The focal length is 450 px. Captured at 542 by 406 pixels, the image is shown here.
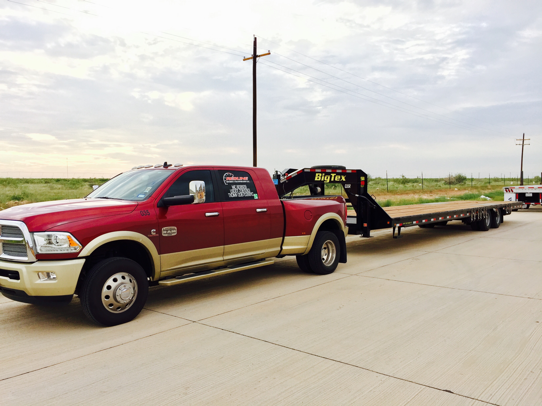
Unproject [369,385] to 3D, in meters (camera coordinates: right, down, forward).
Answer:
(0.82, 1.51, 3.72)

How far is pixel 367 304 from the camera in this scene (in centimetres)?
623

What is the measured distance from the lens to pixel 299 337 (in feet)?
16.0

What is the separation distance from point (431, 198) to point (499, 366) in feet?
110

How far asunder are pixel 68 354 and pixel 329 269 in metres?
5.00

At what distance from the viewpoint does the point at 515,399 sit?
3500 millimetres

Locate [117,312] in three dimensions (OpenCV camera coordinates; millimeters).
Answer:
(-1825, 1311, 5352)

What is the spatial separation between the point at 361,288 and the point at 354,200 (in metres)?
3.57

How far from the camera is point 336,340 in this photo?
188 inches

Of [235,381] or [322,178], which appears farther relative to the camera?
[322,178]

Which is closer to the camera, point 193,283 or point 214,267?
point 214,267

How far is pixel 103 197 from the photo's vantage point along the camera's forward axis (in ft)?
20.8

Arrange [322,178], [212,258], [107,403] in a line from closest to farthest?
[107,403]
[212,258]
[322,178]

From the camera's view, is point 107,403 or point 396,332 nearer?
point 107,403

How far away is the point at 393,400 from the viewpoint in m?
3.46

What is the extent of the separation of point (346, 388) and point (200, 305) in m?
3.06

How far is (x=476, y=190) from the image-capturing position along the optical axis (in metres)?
54.6

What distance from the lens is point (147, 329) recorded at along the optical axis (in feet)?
17.1

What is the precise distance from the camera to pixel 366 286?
733 centimetres

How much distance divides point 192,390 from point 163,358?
0.79m

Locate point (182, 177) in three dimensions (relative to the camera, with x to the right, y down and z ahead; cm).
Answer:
(-124, -36, 632)

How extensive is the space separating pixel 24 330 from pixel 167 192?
2354 mm

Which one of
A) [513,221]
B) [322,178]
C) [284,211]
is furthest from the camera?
[513,221]
